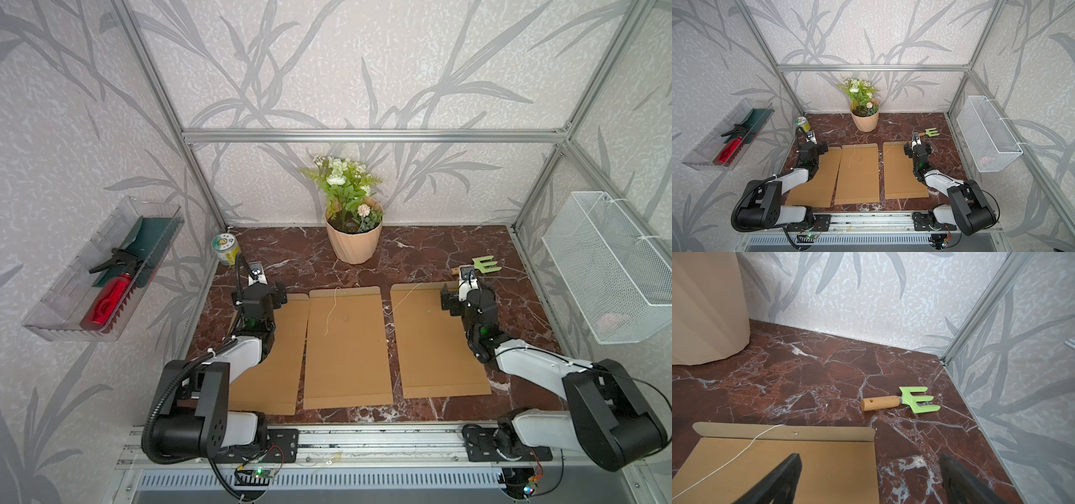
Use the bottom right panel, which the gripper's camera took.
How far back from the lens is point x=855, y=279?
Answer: 0.382 metres
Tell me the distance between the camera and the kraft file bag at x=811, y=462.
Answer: 0.203 metres
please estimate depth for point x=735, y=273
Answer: 0.245 metres
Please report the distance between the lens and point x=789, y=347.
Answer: 0.354 metres
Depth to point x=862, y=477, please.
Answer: 0.203 metres
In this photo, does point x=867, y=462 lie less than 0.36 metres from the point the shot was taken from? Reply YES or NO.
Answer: YES
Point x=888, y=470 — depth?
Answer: 0.221 metres
